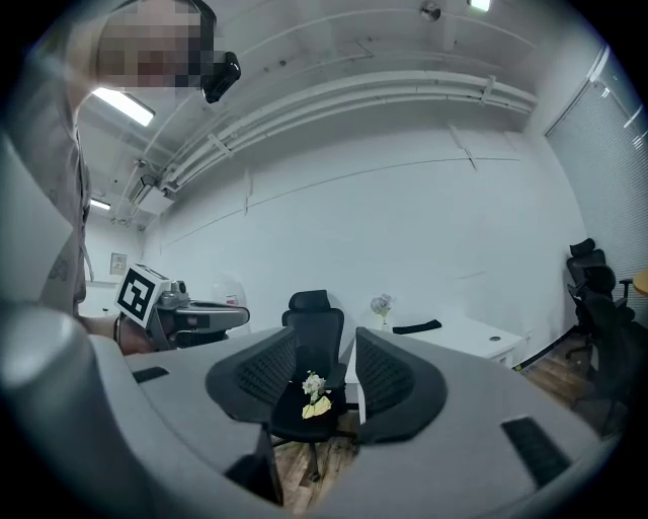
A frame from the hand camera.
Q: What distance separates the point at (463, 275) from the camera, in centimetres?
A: 93
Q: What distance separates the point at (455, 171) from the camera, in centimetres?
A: 102
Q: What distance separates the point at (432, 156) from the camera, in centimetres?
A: 109
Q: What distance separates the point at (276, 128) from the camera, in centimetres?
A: 121
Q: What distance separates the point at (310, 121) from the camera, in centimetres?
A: 119
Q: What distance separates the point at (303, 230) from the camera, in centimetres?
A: 134
